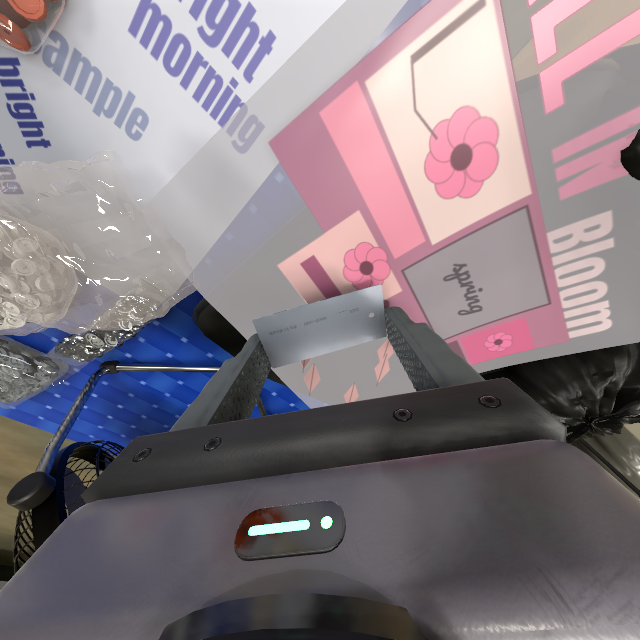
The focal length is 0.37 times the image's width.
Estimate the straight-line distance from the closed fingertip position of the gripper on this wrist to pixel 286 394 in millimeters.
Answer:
131

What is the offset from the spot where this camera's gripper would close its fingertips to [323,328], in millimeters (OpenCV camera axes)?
(-2, -6, -10)

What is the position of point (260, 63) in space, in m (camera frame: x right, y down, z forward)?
(-0.031, -0.135, 0.136)

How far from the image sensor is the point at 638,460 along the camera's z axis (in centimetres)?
60.4

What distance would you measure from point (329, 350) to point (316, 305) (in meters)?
0.038

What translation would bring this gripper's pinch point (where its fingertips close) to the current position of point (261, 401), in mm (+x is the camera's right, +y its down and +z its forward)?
(-68, 77, 97)

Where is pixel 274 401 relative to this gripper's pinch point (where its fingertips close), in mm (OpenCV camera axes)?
(-56, 80, 108)

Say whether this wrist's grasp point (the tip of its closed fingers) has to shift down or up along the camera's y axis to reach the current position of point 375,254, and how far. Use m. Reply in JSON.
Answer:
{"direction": "up", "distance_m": 0.053}

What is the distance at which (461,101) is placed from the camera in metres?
0.126

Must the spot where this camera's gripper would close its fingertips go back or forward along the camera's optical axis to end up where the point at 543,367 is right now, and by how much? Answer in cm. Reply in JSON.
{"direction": "forward", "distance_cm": 2.4}

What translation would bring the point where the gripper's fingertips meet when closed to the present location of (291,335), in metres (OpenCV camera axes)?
(-0.024, -0.001, -0.012)

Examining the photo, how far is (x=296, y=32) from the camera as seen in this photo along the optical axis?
0.130 metres

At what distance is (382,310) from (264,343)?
82mm

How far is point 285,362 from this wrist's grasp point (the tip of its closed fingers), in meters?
0.035

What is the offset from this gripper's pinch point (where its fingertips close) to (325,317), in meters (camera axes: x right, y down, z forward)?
(-0.001, -0.013, -0.015)

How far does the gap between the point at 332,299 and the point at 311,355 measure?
0.148 ft

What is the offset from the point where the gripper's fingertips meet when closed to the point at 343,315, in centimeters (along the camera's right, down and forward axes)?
(1.1, -1.4, -1.3)

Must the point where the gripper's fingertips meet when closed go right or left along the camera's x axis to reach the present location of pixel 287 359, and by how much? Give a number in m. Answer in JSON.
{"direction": "left", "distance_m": 0.028}

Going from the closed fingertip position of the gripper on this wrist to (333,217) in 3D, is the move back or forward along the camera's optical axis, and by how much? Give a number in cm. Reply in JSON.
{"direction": "back", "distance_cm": 3.2}

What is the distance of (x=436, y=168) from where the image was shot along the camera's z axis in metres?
0.142
